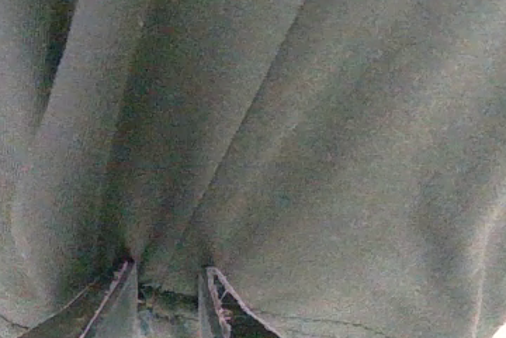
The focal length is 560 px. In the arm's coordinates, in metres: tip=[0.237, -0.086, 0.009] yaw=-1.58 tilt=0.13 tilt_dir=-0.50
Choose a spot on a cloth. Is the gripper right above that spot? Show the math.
Cloth: pixel (343, 88)
Spot straight below the gripper: (164, 277)
Offset right in the picture ≈ 0.040 m
Offset up in the picture ≈ 0.053 m
Picture right, in the arm's axes = (cos(yaw), sin(yaw)) = (cos(-1.58), sin(-1.58)) = (-0.009, -1.000)
Picture up, in the arm's axes = (-sin(yaw), cos(yaw)) = (1.000, -0.009)
Move = offset right × picture right + offset up × picture up = 0.040 × (-0.009, -1.000) + 0.053 × (1.000, -0.009) = (0.053, -0.040) m
New position = tip + move = (0.237, -0.086) + (0.053, -0.040) = (0.290, -0.126) m
Distance to move = √(0.053² + (-0.040)²) = 0.066 m
Lined up (within 0.02 m)? 0.066 ≥ 0.02, so no
